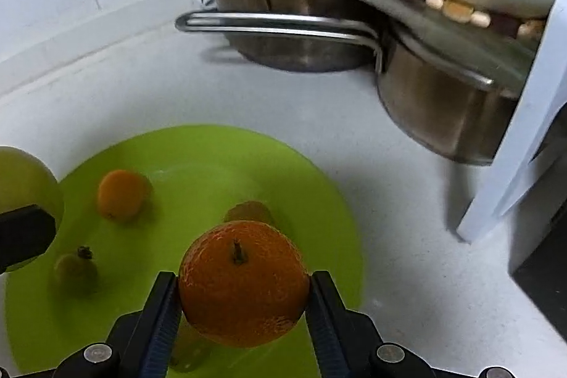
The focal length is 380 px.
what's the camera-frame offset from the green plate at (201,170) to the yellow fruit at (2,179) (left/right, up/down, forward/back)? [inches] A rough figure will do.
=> Left by 2 inches; down by 0 inches; back by 6 inches.
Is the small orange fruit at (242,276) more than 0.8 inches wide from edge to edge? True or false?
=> True.
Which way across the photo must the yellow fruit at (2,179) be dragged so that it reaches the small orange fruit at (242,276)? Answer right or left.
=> Right.
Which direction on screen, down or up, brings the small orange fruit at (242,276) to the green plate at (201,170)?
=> Up.
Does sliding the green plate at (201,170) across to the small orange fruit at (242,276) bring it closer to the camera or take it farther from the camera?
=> Closer.
